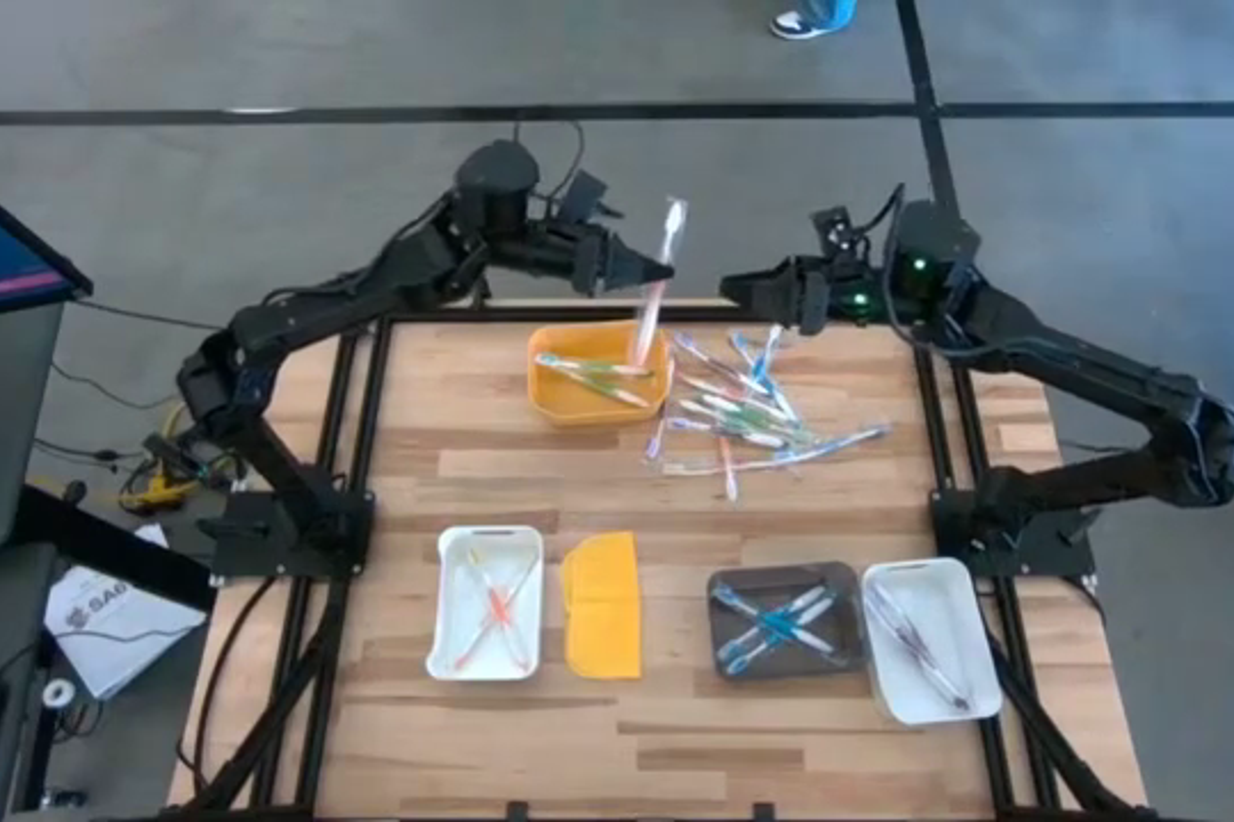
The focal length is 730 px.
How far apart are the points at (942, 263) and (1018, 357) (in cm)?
12.6
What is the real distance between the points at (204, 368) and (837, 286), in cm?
61.2
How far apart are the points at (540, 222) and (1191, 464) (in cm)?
64.9
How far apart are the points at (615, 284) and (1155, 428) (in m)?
0.522
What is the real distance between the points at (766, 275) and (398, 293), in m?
0.375
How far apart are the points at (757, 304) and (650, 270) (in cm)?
12.7
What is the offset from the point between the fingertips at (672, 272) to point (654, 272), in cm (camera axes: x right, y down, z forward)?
-2.0, 0.2, -1.0
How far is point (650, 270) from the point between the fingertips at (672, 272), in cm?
2.7
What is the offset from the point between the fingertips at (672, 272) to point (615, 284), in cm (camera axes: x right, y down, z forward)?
-6.0, 1.5, -1.7
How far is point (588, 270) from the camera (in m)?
0.687
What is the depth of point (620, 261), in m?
0.760
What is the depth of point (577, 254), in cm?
68.3
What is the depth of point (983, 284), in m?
0.701
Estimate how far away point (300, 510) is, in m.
0.892
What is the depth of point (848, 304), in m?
0.708
